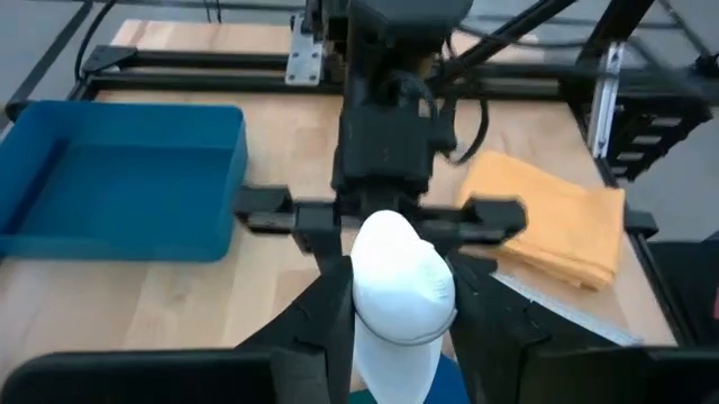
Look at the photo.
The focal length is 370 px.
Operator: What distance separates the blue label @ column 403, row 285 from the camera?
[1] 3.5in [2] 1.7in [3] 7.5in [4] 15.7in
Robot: [1] 3.5in
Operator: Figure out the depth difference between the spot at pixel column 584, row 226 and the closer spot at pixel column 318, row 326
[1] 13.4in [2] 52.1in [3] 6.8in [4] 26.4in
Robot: [1] 13.4in
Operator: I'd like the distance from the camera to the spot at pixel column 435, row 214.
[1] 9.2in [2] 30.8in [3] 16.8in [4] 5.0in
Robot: [1] 9.2in
